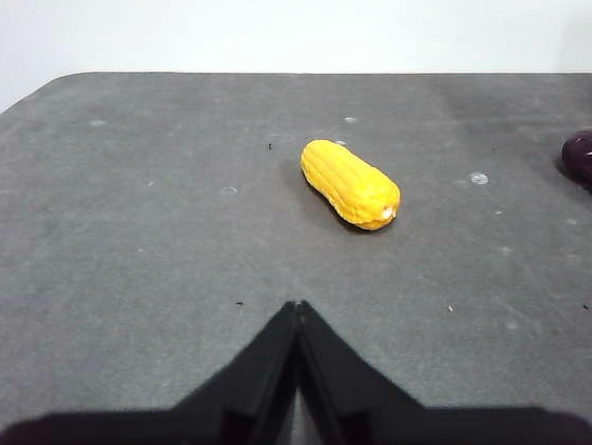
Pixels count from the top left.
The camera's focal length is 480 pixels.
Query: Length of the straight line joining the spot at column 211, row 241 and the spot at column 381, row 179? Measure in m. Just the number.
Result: 0.139
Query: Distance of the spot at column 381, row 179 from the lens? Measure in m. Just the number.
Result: 0.369
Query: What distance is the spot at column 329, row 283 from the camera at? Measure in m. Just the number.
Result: 0.324
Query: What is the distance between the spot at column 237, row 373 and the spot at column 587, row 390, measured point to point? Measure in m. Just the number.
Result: 0.237
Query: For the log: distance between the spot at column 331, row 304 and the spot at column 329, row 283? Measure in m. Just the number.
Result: 0.020
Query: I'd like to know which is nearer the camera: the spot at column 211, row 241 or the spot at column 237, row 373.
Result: spot at column 237, row 373
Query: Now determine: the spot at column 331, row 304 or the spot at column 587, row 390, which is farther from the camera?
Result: spot at column 331, row 304
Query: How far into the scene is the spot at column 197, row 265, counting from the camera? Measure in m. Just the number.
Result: 0.340
